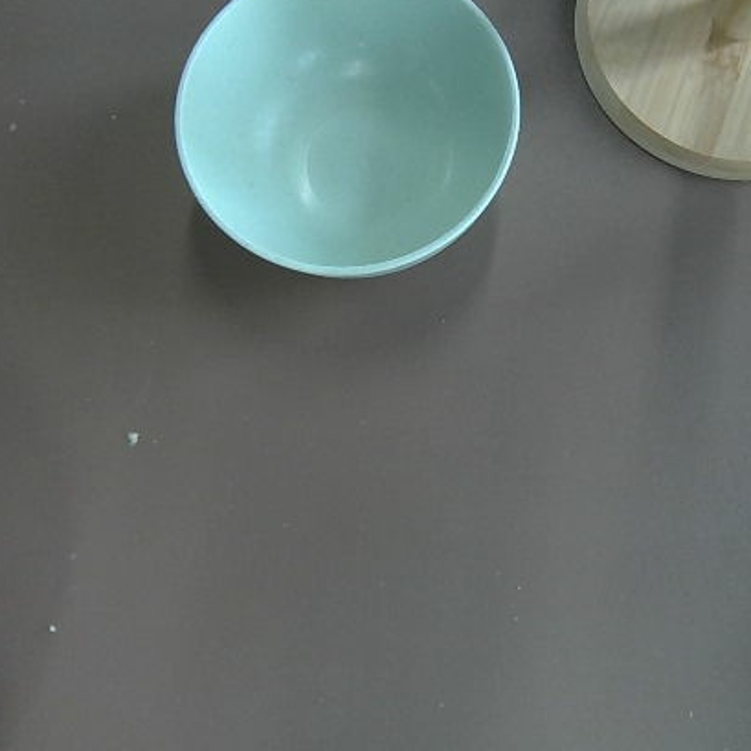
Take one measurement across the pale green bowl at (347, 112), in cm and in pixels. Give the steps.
True span ≈ 13.3 cm
Edge pixels: (188, 63), (505, 168)
Apparent span = √((505 - 188)² + (168 - 63)²) = 334 px
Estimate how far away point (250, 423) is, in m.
0.36
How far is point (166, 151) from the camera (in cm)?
38.8
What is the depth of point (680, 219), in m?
0.38
